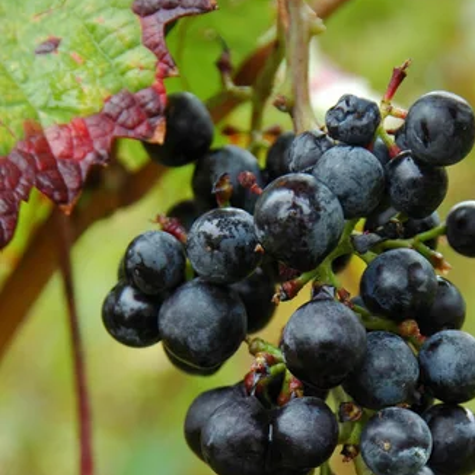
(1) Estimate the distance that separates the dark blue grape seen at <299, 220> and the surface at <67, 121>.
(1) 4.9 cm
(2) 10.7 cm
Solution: 1
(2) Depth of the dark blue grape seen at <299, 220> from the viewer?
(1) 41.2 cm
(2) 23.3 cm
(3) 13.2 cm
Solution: 2
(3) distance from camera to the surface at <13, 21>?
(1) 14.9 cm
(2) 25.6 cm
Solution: 2
